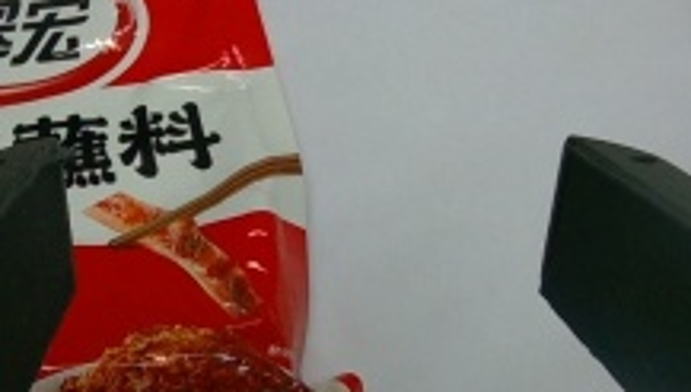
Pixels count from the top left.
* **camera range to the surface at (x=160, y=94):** 19.5 cm.
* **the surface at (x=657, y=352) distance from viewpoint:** 8.9 cm.
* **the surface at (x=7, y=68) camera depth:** 19.4 cm.
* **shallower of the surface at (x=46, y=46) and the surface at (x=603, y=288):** The surface at (x=603, y=288).
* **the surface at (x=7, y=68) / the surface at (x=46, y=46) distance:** 1.3 cm.
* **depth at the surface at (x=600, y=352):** 10.1 cm.
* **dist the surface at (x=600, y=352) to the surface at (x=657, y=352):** 1.3 cm.
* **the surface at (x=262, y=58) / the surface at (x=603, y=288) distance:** 13.9 cm.
